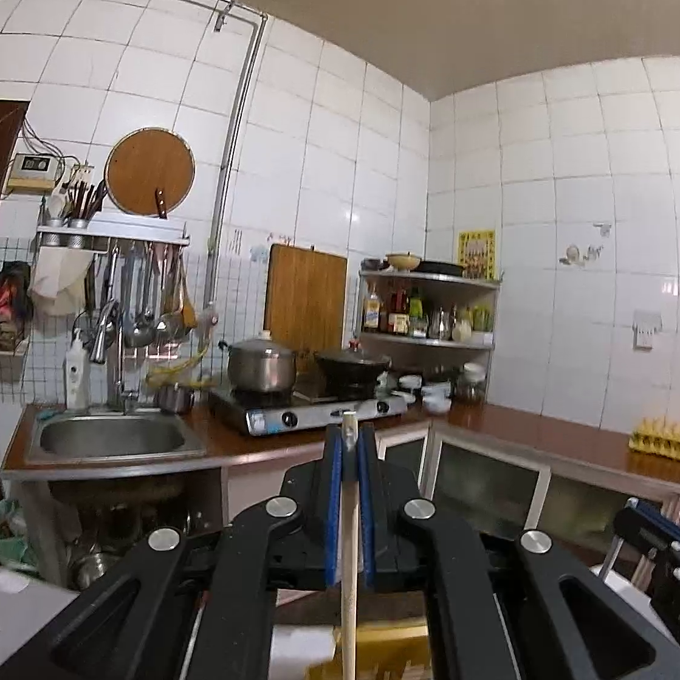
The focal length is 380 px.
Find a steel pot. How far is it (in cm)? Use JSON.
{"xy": [259, 363], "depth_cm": 122.6}
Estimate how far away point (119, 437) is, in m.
0.944
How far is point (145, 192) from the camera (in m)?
1.206
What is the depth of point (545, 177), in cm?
168.1
